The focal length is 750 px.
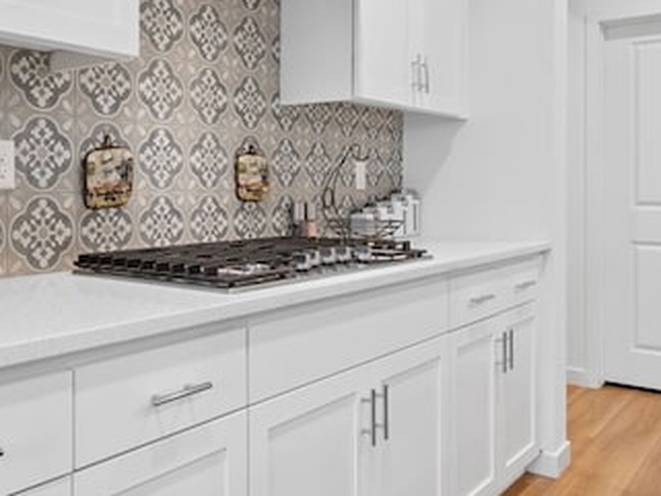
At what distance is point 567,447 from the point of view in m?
3.14

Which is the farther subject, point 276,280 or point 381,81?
point 381,81

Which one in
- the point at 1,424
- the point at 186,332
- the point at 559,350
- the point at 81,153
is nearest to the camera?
the point at 1,424

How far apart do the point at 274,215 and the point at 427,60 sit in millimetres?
867

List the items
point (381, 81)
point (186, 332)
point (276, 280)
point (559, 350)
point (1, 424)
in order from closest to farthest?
point (1, 424)
point (186, 332)
point (276, 280)
point (381, 81)
point (559, 350)

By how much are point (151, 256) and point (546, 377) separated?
1862 mm

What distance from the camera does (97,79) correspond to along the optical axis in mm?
1890

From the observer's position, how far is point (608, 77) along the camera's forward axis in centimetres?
426

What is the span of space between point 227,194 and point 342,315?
80cm

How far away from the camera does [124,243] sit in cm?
200

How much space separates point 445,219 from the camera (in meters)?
3.24

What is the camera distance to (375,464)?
188 cm

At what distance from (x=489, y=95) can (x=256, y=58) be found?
110cm

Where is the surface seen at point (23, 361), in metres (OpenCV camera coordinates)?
(-0.43, 0.16, 1.02)

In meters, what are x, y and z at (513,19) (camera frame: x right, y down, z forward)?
(0.73, -0.93, 3.03)

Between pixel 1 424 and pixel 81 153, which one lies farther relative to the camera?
pixel 81 153

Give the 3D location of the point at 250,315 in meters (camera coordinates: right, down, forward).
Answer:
(-0.16, 0.13, 1.45)

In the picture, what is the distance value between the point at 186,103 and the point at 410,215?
1.26 m

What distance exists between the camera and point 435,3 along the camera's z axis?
9.51 feet

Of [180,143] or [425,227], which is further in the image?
[425,227]

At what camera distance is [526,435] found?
286cm

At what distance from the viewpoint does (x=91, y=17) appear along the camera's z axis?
1.47 m

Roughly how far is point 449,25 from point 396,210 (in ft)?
2.56
